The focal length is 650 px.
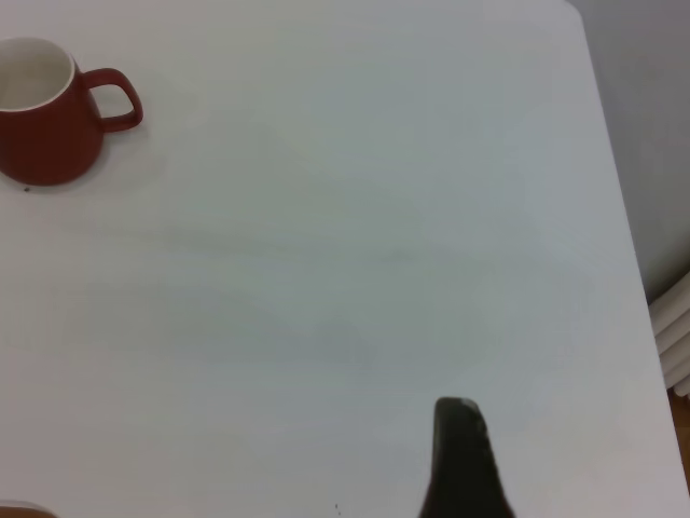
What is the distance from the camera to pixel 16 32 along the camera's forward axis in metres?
0.626

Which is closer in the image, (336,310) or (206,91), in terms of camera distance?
(336,310)

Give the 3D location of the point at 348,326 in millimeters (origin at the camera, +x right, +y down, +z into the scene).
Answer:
(7, 48, 506)

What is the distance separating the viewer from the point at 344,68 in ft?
2.115

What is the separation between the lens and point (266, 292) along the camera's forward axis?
51.4cm

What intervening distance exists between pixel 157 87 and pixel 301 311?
26.2 centimetres

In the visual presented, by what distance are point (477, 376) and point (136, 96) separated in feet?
1.179

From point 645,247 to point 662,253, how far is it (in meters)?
0.042

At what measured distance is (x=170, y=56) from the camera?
2.068 feet

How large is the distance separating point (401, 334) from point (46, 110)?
1.004ft

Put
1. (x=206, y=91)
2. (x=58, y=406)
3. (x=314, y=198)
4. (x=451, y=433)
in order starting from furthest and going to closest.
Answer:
(x=206, y=91) → (x=314, y=198) → (x=58, y=406) → (x=451, y=433)

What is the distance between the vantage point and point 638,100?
827mm

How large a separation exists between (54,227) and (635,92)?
68.2 cm

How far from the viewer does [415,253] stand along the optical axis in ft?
1.790

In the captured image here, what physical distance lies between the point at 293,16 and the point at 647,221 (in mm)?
681

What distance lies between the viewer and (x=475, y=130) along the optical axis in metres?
0.620

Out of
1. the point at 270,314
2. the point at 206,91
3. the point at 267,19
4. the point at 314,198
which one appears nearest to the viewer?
the point at 270,314

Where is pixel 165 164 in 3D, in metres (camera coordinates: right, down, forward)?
(-0.149, -0.086, 0.567)

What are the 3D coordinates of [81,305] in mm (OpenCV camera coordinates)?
(-193, 31, 494)

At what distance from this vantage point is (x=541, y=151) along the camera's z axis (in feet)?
2.014

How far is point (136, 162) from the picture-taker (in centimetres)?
56.5

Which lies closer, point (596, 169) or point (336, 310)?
point (336, 310)

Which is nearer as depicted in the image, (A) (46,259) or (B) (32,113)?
(B) (32,113)
